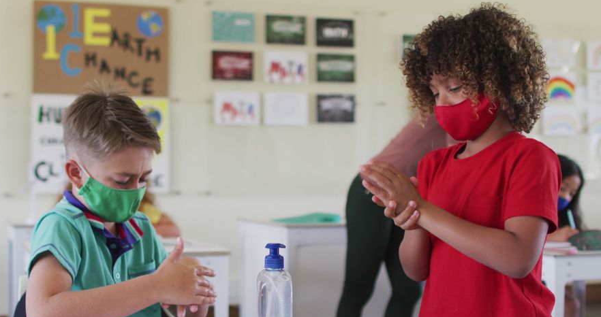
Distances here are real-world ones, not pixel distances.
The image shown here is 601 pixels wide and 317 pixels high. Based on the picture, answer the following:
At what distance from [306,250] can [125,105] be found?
211cm

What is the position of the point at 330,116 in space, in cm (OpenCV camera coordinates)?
(19, -27, 447)

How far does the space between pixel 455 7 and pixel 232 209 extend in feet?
6.83

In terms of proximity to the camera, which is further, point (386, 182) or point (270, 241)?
point (270, 241)

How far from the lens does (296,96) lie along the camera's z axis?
4.40 m

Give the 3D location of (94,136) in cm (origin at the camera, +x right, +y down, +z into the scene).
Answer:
(-35, -4, 118)

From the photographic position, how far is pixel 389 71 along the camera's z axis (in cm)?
461

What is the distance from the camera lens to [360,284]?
8.31 feet

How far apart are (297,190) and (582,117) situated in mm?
2145

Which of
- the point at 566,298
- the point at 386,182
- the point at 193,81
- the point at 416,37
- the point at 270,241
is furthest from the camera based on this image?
the point at 193,81

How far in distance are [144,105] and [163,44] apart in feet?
1.27

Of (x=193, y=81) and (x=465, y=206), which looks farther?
(x=193, y=81)

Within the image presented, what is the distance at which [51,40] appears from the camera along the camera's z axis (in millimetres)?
3971

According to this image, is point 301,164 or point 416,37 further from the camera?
point 301,164

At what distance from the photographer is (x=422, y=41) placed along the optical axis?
1.28 metres

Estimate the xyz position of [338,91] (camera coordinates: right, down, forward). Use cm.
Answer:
(24, -44, 450)

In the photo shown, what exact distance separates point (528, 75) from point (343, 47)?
3394 millimetres

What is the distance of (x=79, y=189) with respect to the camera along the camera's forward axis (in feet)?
3.87

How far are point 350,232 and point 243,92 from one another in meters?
2.01

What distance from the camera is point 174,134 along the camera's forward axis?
4191mm

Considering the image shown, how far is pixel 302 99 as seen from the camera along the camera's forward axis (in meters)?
4.41

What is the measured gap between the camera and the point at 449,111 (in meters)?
1.21

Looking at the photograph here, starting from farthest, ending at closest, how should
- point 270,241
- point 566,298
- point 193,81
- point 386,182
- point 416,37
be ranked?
1. point 193,81
2. point 270,241
3. point 566,298
4. point 416,37
5. point 386,182
